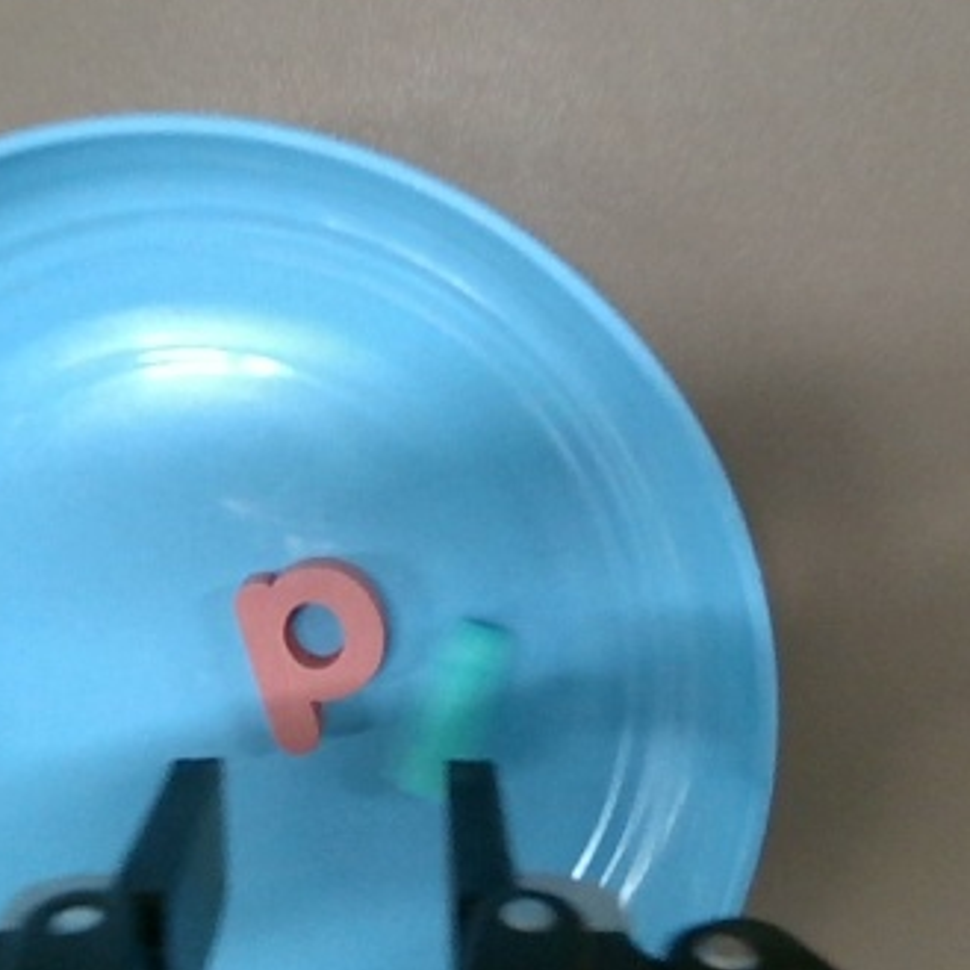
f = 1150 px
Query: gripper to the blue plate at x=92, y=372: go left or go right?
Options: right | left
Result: left
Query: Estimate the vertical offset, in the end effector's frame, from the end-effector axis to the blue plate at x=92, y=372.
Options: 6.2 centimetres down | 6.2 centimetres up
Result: 6.2 centimetres up
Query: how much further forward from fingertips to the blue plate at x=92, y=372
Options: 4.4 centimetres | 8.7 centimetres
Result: 4.4 centimetres
